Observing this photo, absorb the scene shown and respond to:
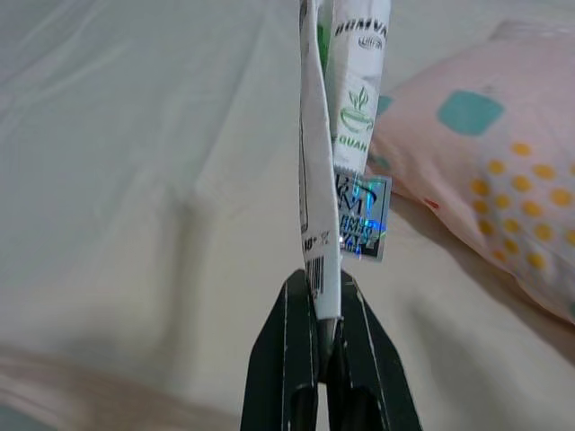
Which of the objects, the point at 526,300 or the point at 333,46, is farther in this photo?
the point at 526,300

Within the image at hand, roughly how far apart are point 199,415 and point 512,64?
48.9cm

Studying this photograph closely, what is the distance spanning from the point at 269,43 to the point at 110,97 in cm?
28.0

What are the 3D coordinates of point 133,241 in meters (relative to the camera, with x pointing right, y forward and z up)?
(-0.160, 0.385, -0.033)

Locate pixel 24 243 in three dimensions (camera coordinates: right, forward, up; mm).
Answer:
(-264, 369, -34)

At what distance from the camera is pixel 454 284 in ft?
1.301

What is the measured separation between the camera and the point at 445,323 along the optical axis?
37.2 cm

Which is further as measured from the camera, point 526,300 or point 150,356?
point 526,300

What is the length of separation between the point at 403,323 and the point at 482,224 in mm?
124

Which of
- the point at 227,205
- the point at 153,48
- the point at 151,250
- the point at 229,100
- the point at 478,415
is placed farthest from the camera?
the point at 153,48

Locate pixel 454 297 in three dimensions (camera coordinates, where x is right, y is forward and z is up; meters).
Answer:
(0.180, 0.388, -0.093)

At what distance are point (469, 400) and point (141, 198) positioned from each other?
1.286ft

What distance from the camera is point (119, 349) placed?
32.4cm

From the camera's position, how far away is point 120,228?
39.2cm

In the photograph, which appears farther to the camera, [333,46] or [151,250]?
[151,250]

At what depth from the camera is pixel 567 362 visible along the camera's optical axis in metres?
0.362

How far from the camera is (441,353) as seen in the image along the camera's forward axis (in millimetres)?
354

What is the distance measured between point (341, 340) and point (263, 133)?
45.0 cm

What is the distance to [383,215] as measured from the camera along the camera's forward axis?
114 millimetres

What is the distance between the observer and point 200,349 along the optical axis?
1.088 feet

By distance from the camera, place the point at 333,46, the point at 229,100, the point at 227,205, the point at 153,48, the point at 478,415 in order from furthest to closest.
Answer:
1. the point at 153,48
2. the point at 229,100
3. the point at 227,205
4. the point at 478,415
5. the point at 333,46

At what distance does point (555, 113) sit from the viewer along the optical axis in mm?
352

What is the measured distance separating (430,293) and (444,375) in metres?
0.083
